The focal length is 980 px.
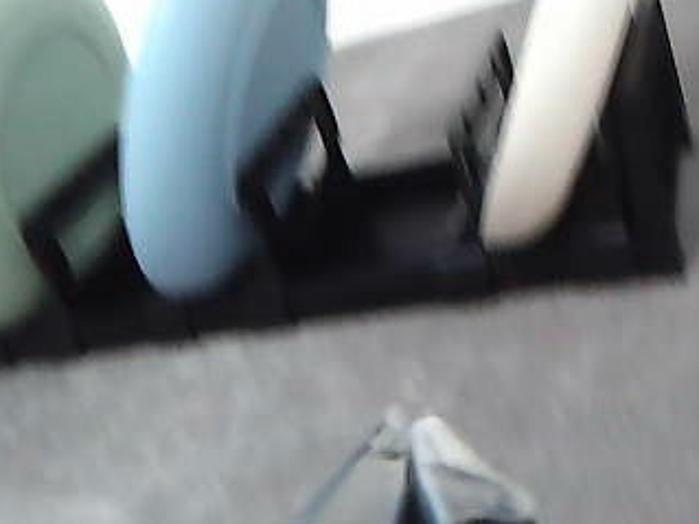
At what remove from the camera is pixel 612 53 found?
32.9cm

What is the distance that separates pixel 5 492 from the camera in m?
0.44

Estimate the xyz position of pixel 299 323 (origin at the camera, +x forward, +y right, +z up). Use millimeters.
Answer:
(465, -24, -29)

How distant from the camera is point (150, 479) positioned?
0.41 m

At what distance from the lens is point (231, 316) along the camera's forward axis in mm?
473

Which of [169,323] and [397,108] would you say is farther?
[397,108]

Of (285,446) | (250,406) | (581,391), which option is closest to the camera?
(581,391)

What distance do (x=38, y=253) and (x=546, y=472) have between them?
286 mm

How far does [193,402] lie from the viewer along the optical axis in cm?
44.4

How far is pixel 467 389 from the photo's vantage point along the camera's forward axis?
1.243 feet

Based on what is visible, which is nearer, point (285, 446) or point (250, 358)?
point (285, 446)

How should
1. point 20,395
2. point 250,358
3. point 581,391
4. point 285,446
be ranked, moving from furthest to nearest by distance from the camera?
point 20,395 > point 250,358 > point 285,446 > point 581,391

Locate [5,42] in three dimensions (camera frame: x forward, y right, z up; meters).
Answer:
(0.456, -0.154, 0.099)

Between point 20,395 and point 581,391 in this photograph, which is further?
point 20,395

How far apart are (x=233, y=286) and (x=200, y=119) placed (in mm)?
104

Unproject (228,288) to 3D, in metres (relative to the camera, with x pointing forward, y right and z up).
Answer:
(0.471, -0.057, -0.012)

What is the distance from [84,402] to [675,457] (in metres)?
0.28

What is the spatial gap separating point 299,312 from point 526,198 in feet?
0.46

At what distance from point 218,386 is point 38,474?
0.08 meters

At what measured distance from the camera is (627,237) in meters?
0.39

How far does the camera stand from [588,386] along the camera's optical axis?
1.158ft

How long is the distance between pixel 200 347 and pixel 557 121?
0.23 m

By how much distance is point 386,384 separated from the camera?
40.1cm
